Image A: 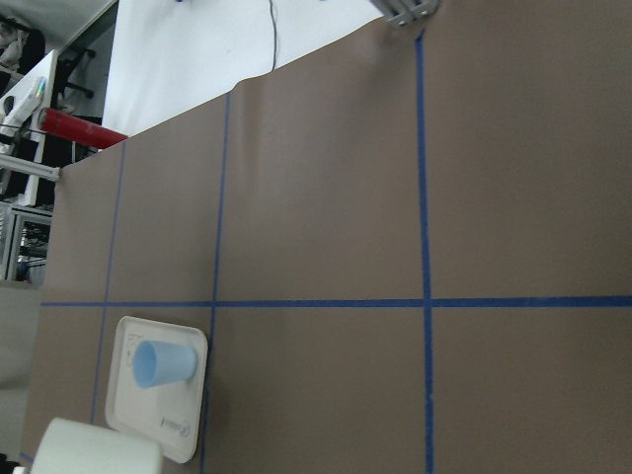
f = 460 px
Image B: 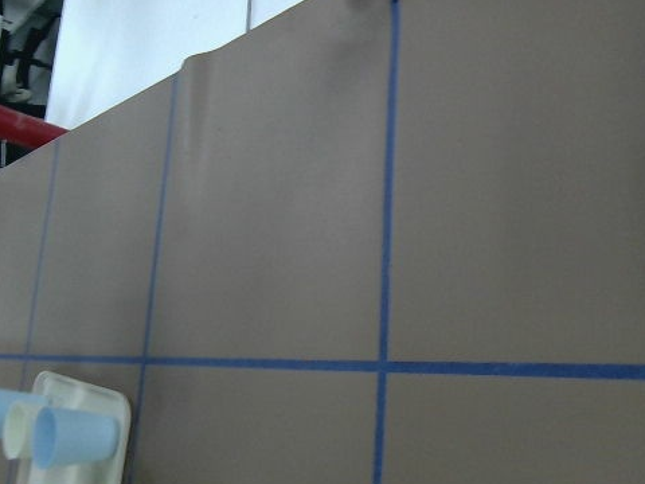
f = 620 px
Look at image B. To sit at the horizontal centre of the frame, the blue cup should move right.
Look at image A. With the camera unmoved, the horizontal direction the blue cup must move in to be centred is right.
